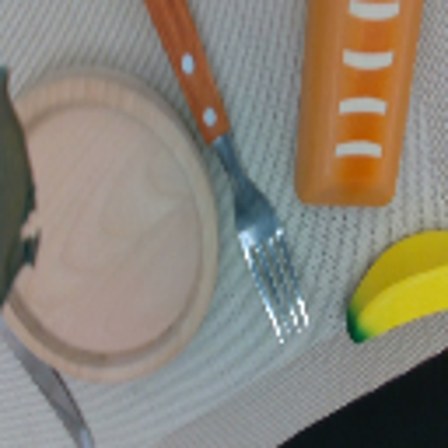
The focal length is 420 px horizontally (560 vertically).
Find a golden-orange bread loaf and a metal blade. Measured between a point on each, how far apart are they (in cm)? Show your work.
Golden-orange bread loaf: at (358, 96), depth ≈ 18.9 cm
Metal blade: at (54, 393), depth ≈ 27.8 cm
Offset across the image ≈ 20.9 cm
Depth offset = 27.8 - 18.9 = 8.9 cm
Straight-line distance = √(offset across the image² + depth offset²) = √(20.9² + 8.9²) = 22.7 cm
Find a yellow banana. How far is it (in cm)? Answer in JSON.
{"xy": [404, 288], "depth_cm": 22.4}
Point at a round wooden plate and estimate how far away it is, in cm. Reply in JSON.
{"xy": [106, 218], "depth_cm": 22.8}
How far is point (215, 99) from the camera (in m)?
0.21
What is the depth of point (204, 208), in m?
0.21
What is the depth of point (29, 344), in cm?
24.4
